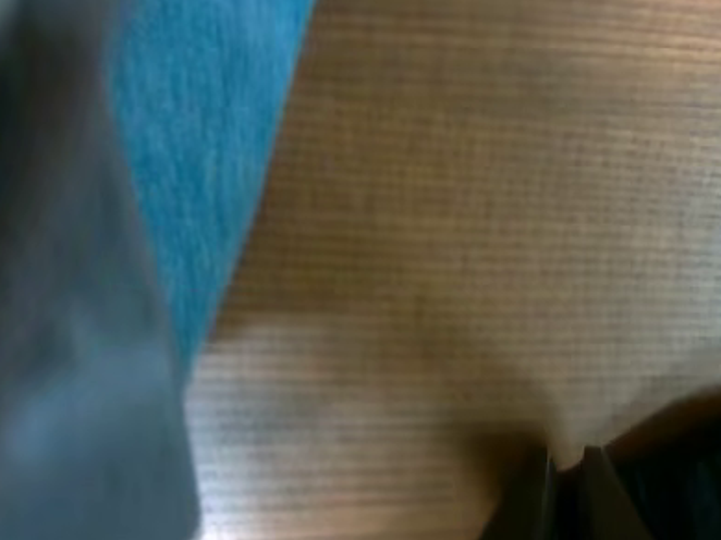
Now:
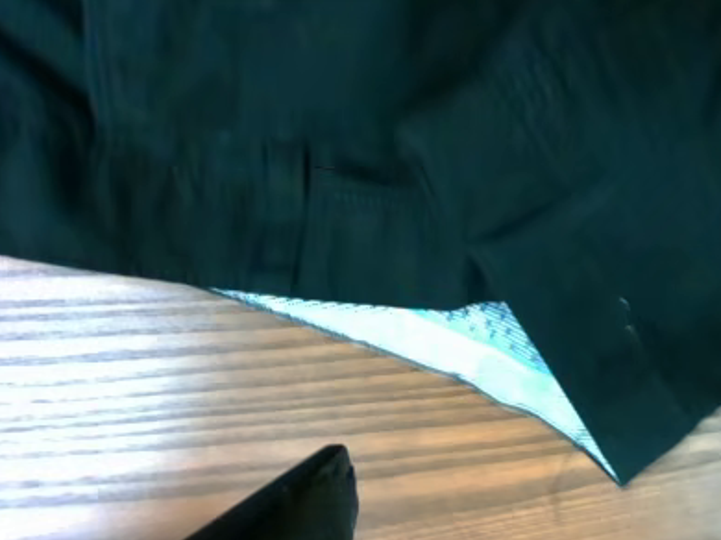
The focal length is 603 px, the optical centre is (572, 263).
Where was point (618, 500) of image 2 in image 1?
out of view
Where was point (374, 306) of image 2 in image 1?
out of view
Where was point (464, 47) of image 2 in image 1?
out of view
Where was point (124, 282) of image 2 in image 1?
out of view
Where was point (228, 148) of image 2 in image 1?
out of view
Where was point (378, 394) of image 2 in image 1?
out of view
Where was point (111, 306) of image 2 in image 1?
out of view
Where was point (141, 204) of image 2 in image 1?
out of view
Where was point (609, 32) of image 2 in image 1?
out of view
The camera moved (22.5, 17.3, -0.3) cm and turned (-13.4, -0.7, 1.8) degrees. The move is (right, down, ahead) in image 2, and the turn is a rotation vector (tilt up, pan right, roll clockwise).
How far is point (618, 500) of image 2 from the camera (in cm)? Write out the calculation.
Match in image 1: out of view, so can't triangulate
Depth by eye ≈ 29.5 cm
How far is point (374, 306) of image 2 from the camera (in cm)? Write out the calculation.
Match in image 1: out of view, so can't triangulate
Depth by eye ≈ 22.6 cm
